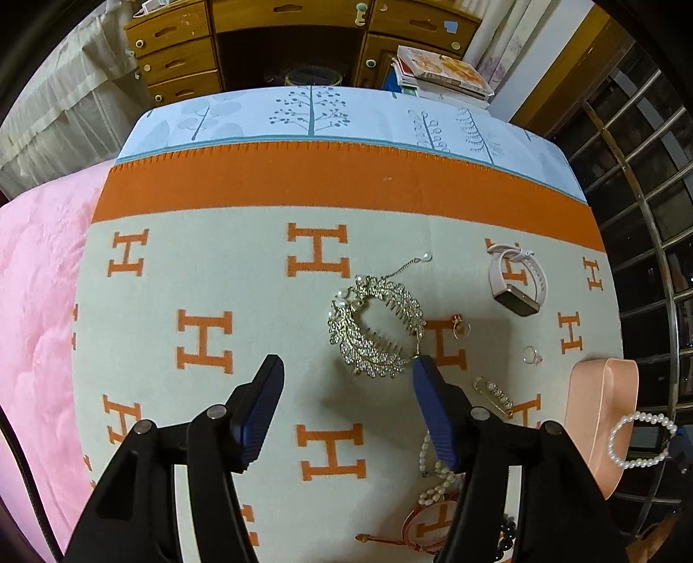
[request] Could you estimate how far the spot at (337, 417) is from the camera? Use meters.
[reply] 0.170
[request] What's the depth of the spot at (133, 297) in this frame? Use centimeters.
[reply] 17.0
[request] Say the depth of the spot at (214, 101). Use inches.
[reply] 9.2
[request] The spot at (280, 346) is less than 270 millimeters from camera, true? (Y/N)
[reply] Y
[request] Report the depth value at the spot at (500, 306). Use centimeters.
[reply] 20.5
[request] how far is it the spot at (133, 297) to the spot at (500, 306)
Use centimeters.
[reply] 31.2
